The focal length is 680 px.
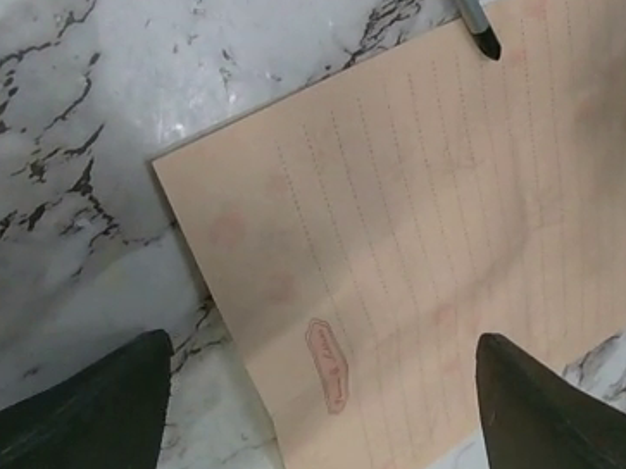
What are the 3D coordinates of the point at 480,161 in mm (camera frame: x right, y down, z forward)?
(48, -21, 192)

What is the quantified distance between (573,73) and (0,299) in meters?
0.167

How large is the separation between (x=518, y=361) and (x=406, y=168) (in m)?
0.072

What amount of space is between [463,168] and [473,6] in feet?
0.145

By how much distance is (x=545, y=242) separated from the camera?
22.1cm

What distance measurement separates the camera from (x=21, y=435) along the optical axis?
3.50 inches

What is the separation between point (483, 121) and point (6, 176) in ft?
0.401

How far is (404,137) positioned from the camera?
17.4cm

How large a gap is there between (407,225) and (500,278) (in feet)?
0.160

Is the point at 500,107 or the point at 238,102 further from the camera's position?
the point at 500,107

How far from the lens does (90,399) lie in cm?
10.3

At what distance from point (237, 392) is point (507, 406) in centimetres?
7.8

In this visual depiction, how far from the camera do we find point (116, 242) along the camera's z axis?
0.142 metres

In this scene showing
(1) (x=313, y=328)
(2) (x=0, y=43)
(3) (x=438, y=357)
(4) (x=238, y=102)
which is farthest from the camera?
(3) (x=438, y=357)

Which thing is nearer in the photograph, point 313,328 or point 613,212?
point 313,328

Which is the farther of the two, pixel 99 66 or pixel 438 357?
pixel 438 357

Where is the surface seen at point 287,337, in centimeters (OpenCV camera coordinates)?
(-0.6, 2.7, 17.4)

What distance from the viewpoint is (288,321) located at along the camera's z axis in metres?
0.173

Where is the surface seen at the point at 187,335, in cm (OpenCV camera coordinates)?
(-2.9, 2.3, 15.8)

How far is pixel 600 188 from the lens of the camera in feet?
0.751

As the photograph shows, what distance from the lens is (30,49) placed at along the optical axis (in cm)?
12.2

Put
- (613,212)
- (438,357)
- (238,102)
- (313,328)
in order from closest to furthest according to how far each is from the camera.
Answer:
(238,102) → (313,328) → (438,357) → (613,212)

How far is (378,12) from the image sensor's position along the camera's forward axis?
15.8cm
